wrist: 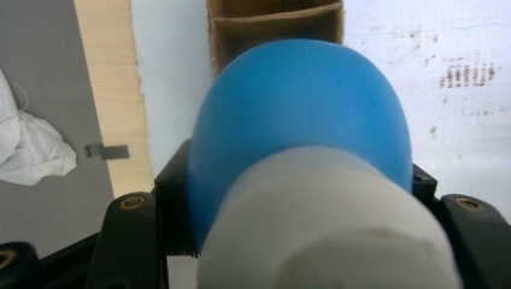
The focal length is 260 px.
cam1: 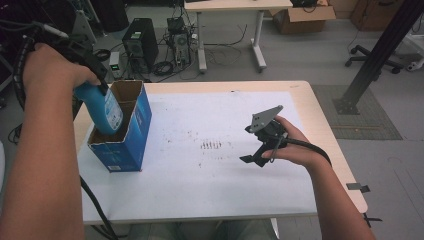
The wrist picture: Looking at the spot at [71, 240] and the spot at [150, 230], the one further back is the spot at [71, 240].
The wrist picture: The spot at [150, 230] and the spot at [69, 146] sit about 130.6 cm from each other.
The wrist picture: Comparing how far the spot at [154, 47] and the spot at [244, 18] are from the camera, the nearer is the spot at [244, 18].
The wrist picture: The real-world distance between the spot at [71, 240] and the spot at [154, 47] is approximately 130.4 cm.
